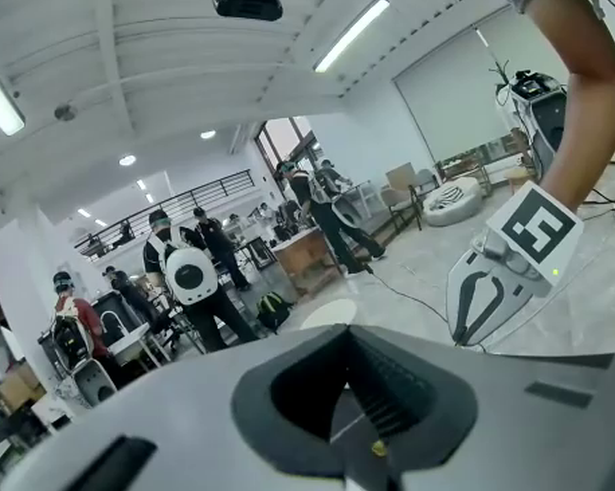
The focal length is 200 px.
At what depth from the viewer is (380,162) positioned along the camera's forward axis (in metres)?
3.732

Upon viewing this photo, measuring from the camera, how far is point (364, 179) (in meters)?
4.219

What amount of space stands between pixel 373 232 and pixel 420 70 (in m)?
2.951

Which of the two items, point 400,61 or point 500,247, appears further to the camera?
point 400,61

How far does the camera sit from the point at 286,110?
9.532 ft

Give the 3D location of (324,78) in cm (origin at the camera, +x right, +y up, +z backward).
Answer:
(16.1, 266.5, -263.8)

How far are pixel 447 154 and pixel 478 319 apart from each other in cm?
381.3

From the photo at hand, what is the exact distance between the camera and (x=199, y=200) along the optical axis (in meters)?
6.427

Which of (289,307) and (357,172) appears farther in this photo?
(357,172)

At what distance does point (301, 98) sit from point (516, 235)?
3.854 m

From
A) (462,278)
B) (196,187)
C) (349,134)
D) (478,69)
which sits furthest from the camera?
(196,187)

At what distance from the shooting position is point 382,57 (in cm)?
241.3

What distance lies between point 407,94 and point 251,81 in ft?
8.551

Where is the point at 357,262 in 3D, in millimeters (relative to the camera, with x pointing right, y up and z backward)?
(625, -217, -2474)

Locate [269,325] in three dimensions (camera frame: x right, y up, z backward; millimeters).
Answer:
(-450, -907, -2270)

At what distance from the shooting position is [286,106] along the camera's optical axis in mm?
2890

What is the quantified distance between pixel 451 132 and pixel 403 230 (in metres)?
1.925

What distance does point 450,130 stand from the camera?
253.4 cm

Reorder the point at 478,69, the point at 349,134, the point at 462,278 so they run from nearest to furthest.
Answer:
1. the point at 462,278
2. the point at 478,69
3. the point at 349,134

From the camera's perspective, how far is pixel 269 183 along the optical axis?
6178mm

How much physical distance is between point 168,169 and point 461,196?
312.75 inches

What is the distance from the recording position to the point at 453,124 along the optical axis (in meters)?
2.445

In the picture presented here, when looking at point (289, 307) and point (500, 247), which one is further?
point (289, 307)
